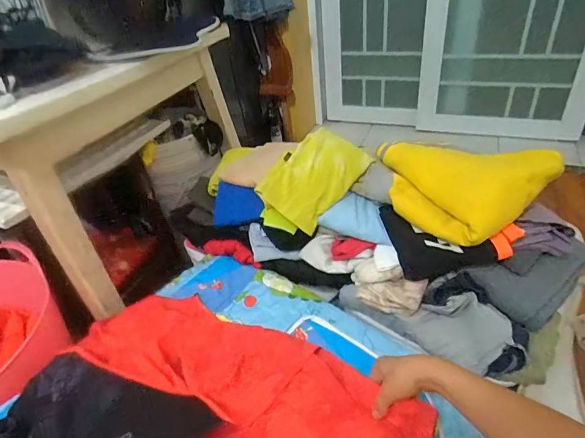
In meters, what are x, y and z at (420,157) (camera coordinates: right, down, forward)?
(0.243, -0.117, 0.728)

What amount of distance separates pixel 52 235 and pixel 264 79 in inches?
45.38

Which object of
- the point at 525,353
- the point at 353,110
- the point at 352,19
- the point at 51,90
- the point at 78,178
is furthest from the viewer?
the point at 353,110

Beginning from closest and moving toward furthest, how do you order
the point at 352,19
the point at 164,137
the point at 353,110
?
the point at 164,137, the point at 352,19, the point at 353,110

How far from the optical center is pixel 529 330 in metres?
0.620

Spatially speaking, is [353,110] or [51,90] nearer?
[51,90]

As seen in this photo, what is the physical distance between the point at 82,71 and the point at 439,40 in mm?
1396

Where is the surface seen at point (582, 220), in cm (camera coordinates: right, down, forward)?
(117.0, 0.6, 154.7)

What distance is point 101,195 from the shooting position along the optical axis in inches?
40.62

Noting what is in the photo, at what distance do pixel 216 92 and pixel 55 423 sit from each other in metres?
0.876

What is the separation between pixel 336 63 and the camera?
6.100 feet

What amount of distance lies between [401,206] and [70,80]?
673 mm

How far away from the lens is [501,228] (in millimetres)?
636

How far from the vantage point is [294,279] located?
80.9cm

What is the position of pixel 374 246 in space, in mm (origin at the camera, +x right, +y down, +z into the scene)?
(156, 52, 727)

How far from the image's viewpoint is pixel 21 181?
0.677 meters

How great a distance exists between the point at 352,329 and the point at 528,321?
282 millimetres

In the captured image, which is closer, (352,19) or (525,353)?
(525,353)

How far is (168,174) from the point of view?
108.4 cm

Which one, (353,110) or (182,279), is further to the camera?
(353,110)

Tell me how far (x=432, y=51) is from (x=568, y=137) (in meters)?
0.681

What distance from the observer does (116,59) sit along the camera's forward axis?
31.97 inches

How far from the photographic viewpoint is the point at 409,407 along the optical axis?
50.6cm
